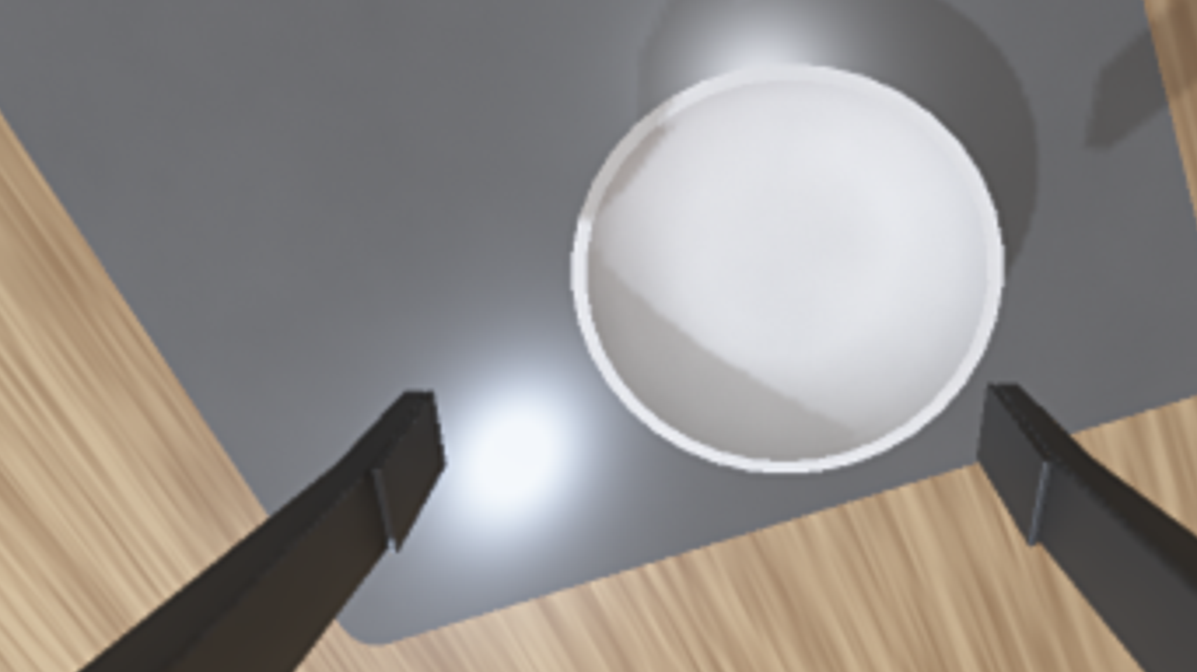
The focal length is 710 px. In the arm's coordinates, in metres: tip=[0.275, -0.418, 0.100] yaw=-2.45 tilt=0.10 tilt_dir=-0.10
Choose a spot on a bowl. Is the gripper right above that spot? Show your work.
Bowl: at (789, 267)
Where the gripper would land: (725, 306)
Gap right in the picture ≈ 0.016 m
Gap up in the picture ≈ 0.010 m
Picture right, in the arm's axes = (cos(yaw), sin(yaw)) = (cos(-2.45), sin(-2.45)) = (-0.770, -0.638)
Picture up, in the arm's axes = (-sin(yaw), cos(yaw)) = (0.638, -0.770)
Move = gap right × picture right + gap up × picture up = 0.016 × (-0.770, -0.638) + 0.010 × (0.638, -0.770) = (-0.006, -0.018) m
New position = tip + move = (0.275, -0.418) + (-0.006, -0.018) = (0.269, -0.436) m
Length of the move = √((-0.006)² + (-0.018)²) = 0.019 m
Lined up (within 0.02 m)? 0.019 < 0.02, so yes
